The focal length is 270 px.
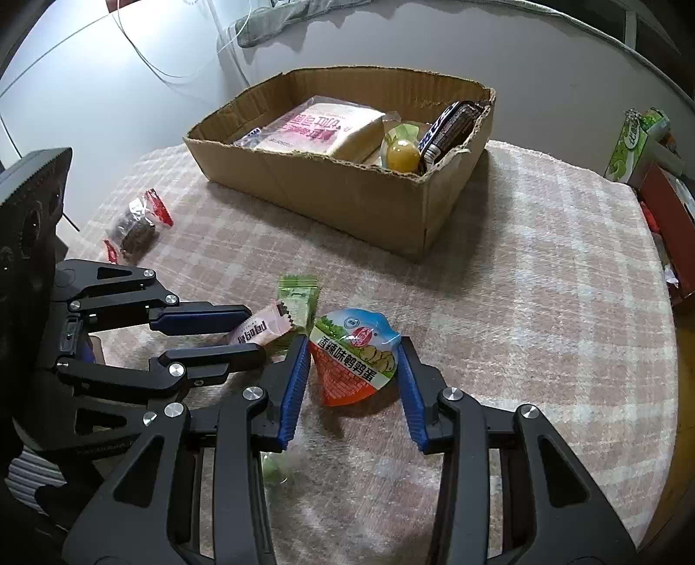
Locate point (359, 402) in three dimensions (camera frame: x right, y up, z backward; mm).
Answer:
(5, -61, -118)

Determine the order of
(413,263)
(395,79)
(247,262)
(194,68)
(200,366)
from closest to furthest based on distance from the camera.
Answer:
(200,366) → (413,263) → (247,262) → (395,79) → (194,68)

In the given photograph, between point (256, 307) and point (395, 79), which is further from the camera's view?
point (395, 79)

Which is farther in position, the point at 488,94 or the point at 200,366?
the point at 488,94

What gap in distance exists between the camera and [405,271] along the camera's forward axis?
0.156 m

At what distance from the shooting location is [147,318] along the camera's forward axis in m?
0.119

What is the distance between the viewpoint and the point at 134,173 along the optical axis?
0.367 meters

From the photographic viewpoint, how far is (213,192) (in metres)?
0.244

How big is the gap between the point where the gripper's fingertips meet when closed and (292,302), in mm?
45

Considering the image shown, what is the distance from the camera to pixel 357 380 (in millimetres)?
108

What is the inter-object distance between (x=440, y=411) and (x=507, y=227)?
141mm

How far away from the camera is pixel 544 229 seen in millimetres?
153

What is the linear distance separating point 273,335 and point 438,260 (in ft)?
0.342

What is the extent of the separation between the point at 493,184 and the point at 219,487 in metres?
0.235

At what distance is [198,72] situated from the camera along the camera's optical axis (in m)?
0.474

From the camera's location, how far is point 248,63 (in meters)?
0.560

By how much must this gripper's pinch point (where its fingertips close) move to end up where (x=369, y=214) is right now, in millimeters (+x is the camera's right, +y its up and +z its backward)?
(10, 69, -13)

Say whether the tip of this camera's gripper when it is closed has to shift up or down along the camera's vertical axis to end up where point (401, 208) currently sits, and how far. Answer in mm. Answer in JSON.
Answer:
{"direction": "up", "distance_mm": 68}

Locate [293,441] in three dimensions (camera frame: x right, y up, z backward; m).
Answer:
(-0.027, -0.081, -0.111)

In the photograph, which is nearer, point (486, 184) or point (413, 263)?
point (413, 263)

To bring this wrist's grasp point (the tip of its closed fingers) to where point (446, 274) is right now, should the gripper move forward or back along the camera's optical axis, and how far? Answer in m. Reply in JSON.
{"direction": "forward", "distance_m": 0.021}

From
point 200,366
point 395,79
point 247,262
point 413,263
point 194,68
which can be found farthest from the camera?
point 194,68

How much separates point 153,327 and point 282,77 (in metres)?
0.318

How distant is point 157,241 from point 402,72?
11.78 inches

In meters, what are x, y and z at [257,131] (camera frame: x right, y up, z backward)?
(-0.096, 0.151, -0.243)

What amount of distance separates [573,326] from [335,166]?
16.1cm

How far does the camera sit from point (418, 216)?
0.403 ft
